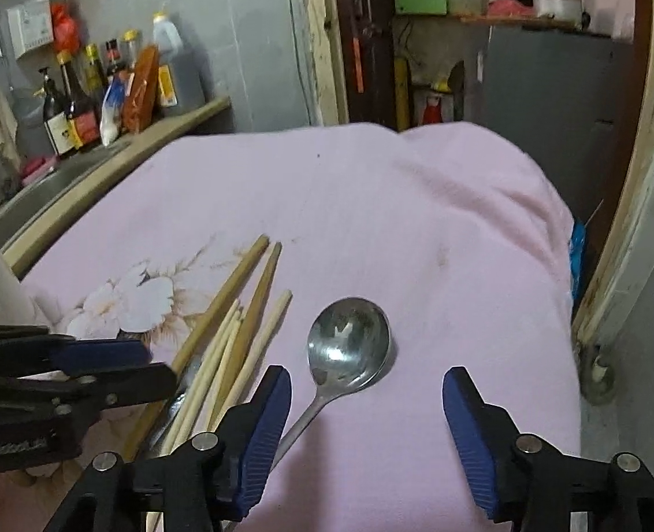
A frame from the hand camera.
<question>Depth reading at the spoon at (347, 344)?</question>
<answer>15.5cm</answer>
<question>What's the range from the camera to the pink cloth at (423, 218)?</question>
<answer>23.5cm</answer>
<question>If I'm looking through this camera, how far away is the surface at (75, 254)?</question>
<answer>30.0cm</answer>
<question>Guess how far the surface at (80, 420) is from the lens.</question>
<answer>10.1cm</answer>
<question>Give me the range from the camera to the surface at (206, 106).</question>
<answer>70.5cm</answer>
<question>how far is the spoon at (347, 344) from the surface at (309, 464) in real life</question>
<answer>5.5cm</answer>
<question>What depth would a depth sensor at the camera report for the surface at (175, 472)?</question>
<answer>6.5cm</answer>
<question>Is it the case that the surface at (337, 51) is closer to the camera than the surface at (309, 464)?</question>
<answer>nope</answer>
